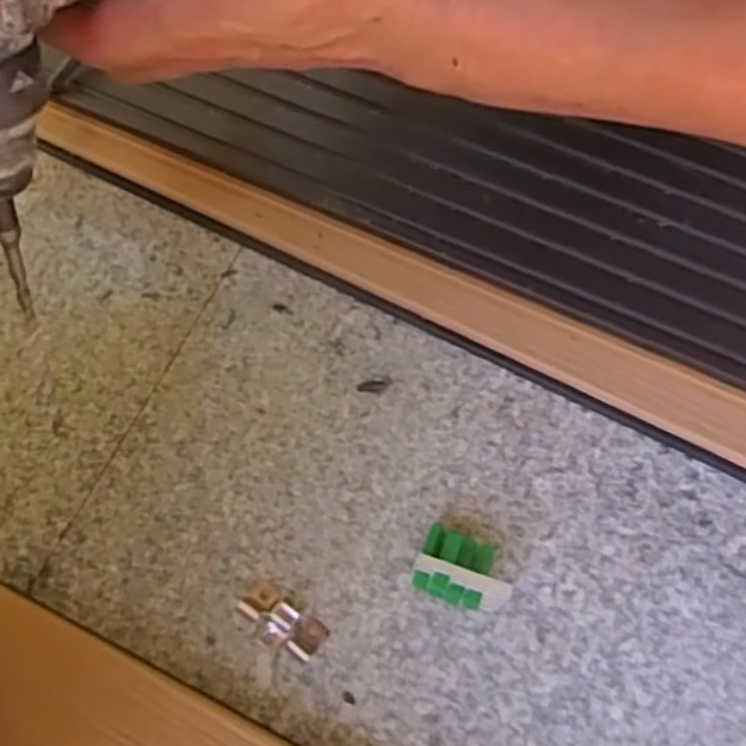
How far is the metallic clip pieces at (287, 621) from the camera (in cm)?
36.2
